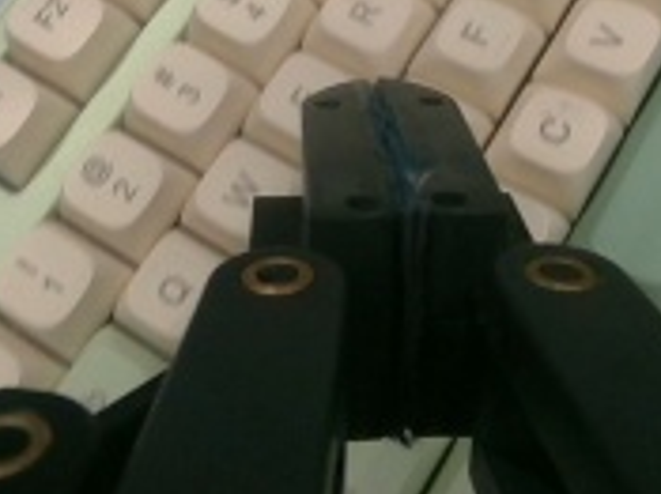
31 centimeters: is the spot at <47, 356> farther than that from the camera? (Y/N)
N
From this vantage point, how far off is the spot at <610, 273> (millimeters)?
79
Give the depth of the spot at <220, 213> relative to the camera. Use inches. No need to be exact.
5
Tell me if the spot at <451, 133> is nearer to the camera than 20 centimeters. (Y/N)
Y
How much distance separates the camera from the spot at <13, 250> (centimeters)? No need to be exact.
13
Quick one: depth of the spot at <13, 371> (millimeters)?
125
